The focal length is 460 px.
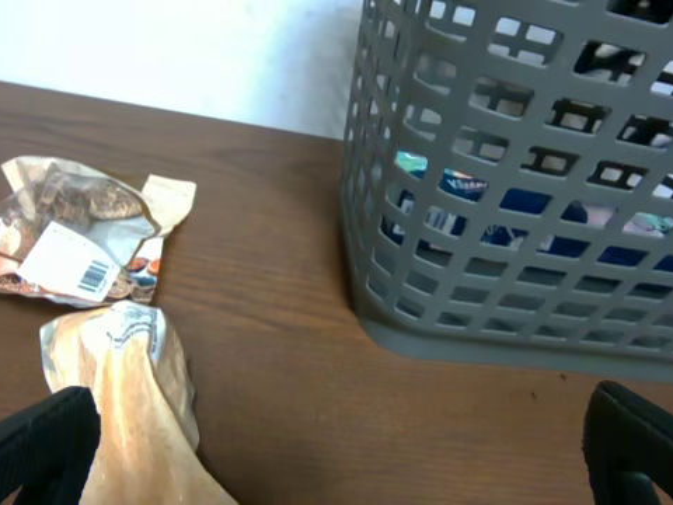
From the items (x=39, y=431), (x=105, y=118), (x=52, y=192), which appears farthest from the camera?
(x=105, y=118)

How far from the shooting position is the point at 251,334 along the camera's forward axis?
1.010ft

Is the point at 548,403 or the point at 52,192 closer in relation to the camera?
the point at 52,192

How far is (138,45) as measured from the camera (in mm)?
524

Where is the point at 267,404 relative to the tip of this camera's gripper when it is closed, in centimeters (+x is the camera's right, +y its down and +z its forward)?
(-3.5, 5.6, 17.3)

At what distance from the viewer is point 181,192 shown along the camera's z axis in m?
0.423

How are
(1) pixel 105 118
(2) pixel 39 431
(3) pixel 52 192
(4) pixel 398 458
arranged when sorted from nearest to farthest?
(2) pixel 39 431 → (4) pixel 398 458 → (3) pixel 52 192 → (1) pixel 105 118

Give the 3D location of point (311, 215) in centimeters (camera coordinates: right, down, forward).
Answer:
(-2.5, -3.6, 44.8)

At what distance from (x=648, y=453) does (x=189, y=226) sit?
36.7cm

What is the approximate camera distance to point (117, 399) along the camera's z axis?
0.196m

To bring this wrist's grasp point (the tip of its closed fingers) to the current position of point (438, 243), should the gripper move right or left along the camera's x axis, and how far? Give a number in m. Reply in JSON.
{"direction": "right", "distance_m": 0.060}

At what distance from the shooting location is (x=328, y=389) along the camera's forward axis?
28.7 centimetres

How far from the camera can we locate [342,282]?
0.376m

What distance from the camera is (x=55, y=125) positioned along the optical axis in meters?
0.473

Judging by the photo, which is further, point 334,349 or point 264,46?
point 264,46

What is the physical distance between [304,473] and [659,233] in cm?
23.1

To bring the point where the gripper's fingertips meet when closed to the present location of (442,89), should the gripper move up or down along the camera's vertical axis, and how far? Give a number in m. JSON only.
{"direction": "up", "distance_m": 0.107}

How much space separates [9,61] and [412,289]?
563 millimetres

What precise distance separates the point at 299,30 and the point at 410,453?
0.468 m

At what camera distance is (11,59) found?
0.522 meters

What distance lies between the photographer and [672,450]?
0.215ft

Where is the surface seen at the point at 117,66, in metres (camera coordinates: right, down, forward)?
(-0.266, -0.225, 0.536)

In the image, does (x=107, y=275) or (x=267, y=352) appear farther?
(x=267, y=352)

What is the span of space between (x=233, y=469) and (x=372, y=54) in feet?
0.879

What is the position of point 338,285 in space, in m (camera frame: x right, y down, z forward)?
(0.001, 0.027, 0.371)

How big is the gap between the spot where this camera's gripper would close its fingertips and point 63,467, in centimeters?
4.9

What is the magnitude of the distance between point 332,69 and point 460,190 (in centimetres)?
38.7
